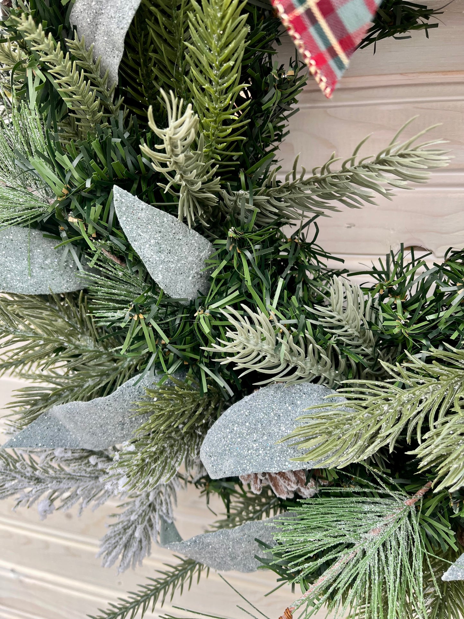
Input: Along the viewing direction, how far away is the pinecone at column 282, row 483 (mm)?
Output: 361 mm
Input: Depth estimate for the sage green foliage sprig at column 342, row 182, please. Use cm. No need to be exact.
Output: 29 cm
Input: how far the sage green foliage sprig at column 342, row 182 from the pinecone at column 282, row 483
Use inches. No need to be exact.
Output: 7 in
